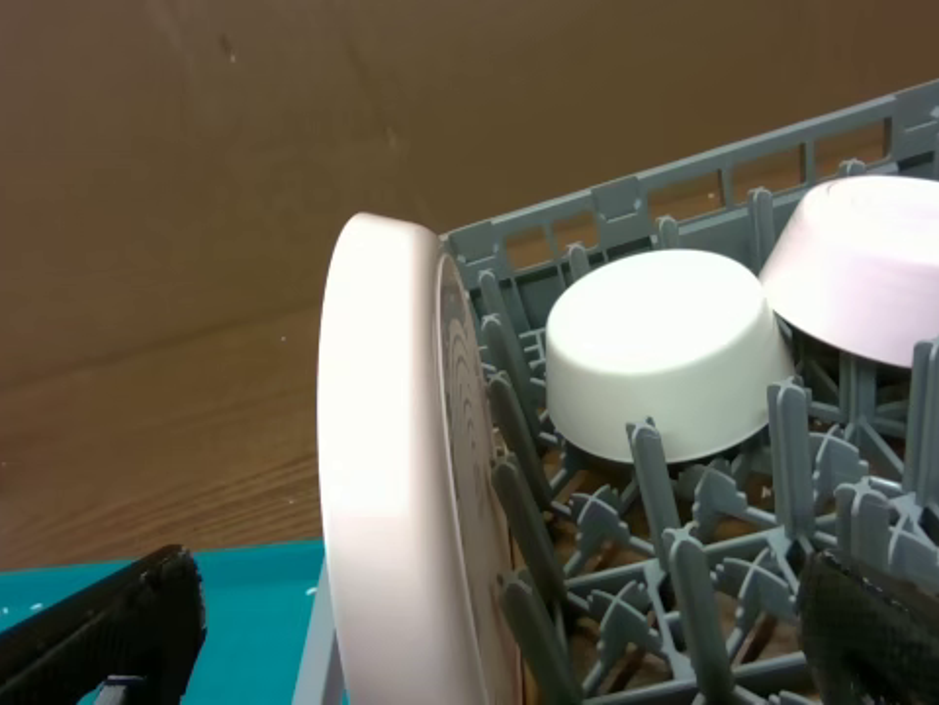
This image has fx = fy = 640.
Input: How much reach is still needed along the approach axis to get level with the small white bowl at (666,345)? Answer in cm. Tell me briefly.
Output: Still 16.6 centimetres.
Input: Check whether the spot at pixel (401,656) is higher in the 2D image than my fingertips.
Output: No.
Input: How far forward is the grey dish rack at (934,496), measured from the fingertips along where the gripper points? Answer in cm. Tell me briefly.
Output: About 13.3 centimetres, forward only.
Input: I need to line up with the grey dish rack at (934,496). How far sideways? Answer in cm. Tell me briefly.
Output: About 17.1 centimetres right.
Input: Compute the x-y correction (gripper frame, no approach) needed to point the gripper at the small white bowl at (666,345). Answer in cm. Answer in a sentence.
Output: Shift 6.6 centimetres right and 3.5 centimetres down.
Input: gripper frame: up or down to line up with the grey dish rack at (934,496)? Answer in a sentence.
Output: Shift down.
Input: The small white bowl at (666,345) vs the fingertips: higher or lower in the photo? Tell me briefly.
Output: In the photo, the small white bowl at (666,345) appears higher than the fingertips.
